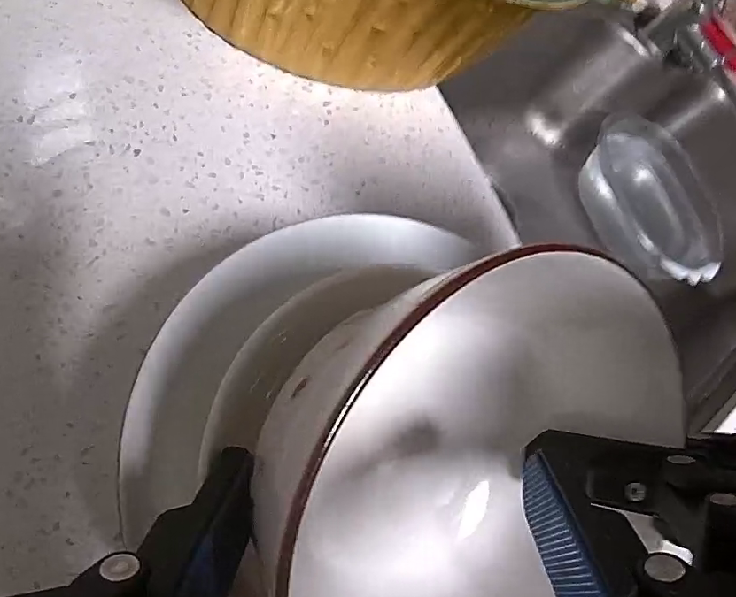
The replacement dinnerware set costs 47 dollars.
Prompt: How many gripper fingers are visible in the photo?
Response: There are two gripper fingers visible.

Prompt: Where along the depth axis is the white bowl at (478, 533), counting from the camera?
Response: Close to 155 millimeters.

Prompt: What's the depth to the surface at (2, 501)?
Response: Looks like 148 millimeters.

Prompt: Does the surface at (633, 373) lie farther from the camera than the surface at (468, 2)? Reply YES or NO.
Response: NO

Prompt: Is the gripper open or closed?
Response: The gripper is open.

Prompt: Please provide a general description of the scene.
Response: The photo shows a speckled, light-coloured countertop beside a metal sink. A white bowl with a dark reddish-brown rim is tilted above other pale dishware near the gripper. A golden-yellow, textured object stands at the top, and a clear container rests in the sink.

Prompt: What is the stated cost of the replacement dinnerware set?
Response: 47 dollars.

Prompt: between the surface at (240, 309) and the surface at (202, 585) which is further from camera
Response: The surface at (240, 309) lies farther out.

